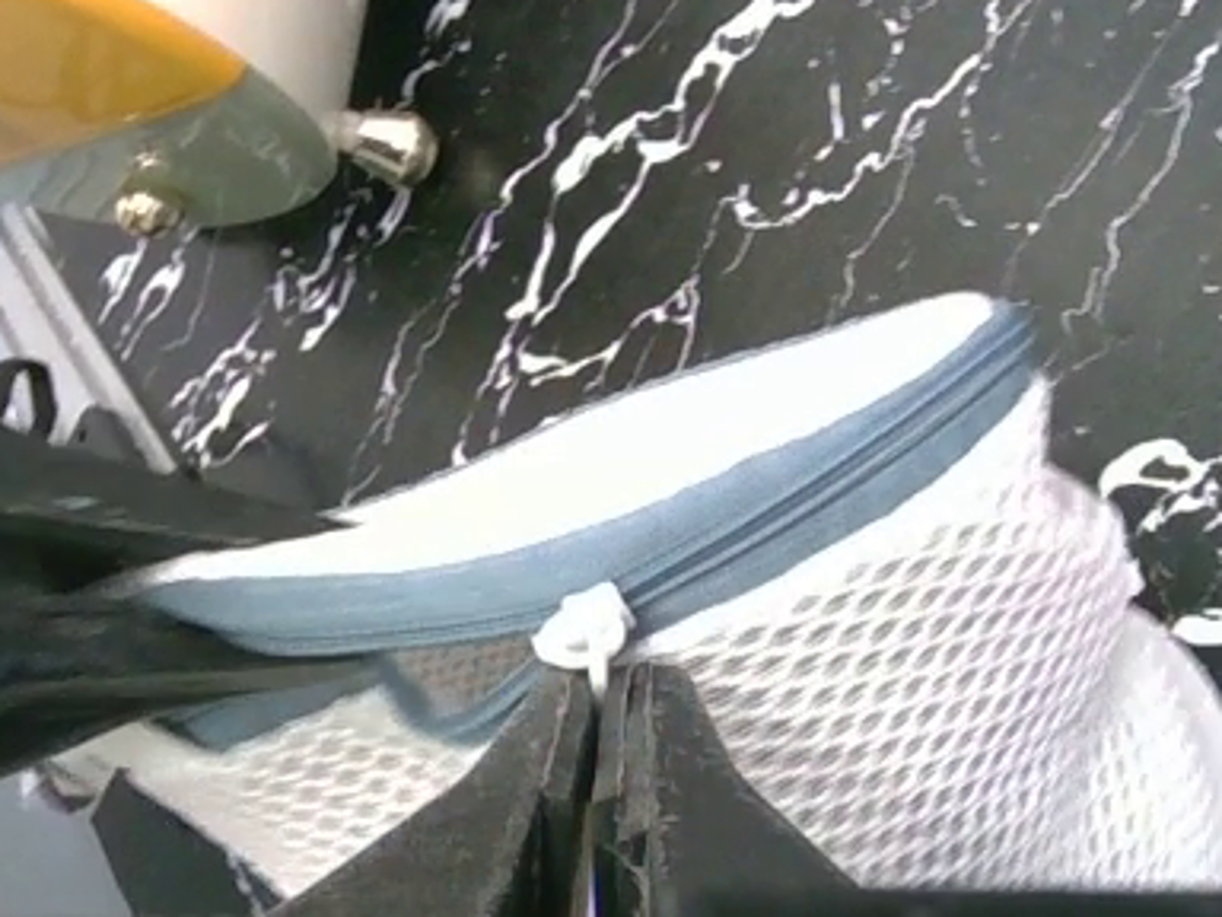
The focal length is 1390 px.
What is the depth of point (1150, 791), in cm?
18.8
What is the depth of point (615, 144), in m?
0.423
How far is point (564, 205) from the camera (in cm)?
43.2
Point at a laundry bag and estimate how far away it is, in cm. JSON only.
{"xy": [803, 526], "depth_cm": 15.1}
